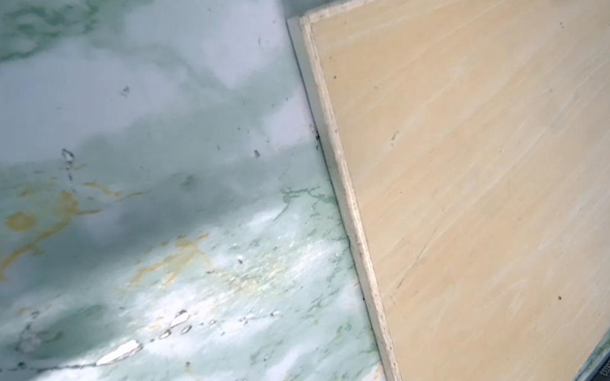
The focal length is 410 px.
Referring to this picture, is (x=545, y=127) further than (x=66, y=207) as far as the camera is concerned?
Yes

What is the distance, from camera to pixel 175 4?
4.29 inches

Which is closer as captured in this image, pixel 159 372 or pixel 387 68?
pixel 159 372

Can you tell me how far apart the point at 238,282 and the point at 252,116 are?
0.162ft

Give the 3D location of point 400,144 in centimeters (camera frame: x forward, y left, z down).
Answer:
(16.0, -3.8, -1.7)

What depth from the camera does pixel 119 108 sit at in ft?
0.347

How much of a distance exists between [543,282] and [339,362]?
165mm

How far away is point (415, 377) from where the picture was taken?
0.191 metres

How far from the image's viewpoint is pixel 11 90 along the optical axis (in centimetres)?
9.4

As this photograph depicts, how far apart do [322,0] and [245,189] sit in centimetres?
6.0

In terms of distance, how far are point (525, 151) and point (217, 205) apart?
0.556 feet

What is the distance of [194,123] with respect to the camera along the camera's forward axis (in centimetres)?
11.7

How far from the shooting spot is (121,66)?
10.5 cm

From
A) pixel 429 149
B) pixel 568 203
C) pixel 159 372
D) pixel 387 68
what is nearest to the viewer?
pixel 159 372

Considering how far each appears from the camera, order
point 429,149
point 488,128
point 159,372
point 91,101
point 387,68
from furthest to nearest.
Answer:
1. point 488,128
2. point 429,149
3. point 387,68
4. point 159,372
5. point 91,101

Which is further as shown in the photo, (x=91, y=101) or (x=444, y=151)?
(x=444, y=151)

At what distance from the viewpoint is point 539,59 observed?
204mm

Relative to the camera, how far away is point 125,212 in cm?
11.0

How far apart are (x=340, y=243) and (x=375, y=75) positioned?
0.059m

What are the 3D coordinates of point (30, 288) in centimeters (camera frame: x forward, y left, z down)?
(10.2, 6.5, 2.2)

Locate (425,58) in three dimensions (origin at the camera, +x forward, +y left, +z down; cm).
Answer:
(15.9, -4.7, -4.8)

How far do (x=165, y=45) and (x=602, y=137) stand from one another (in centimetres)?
28.0

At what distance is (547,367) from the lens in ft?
0.922
